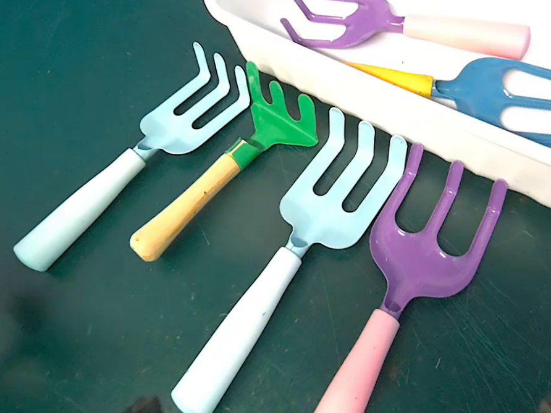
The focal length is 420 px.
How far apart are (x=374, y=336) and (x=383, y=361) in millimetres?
15

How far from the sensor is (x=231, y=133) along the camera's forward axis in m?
0.370

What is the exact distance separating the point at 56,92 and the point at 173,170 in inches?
6.87

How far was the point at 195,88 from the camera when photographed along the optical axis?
40.3 centimetres

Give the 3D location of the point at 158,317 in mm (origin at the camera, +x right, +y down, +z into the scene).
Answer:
(-78, 71, 303)

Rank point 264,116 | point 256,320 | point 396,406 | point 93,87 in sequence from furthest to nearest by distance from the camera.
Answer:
point 93,87, point 264,116, point 256,320, point 396,406

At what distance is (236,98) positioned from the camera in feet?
1.282

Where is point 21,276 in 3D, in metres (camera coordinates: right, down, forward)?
(-0.188, 0.049, 0.348)

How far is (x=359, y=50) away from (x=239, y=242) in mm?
200

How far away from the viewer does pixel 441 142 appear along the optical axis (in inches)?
10.51

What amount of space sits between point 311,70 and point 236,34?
0.243 ft

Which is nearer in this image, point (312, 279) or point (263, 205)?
point (312, 279)

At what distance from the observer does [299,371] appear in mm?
262

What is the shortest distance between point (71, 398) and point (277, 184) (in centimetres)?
19.1

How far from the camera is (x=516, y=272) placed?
0.837ft

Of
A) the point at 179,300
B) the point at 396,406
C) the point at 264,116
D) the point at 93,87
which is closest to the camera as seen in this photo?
the point at 396,406

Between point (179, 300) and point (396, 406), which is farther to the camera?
point (179, 300)

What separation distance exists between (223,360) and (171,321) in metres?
0.058

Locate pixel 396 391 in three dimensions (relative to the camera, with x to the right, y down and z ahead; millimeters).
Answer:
(73, 103, 242)

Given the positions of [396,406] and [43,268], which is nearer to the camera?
[396,406]

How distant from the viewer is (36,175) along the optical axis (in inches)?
15.69

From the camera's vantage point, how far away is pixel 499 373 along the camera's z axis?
0.759 feet

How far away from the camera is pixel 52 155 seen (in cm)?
40.6
